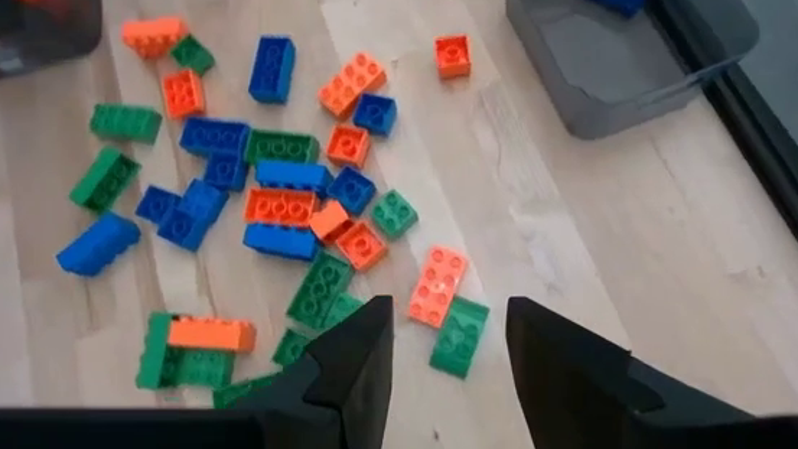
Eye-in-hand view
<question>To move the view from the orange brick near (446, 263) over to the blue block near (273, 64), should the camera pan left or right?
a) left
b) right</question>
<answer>a)</answer>
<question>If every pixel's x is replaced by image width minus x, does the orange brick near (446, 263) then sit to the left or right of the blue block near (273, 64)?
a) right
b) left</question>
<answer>b)</answer>
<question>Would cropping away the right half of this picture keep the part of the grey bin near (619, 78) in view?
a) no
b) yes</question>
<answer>a)</answer>
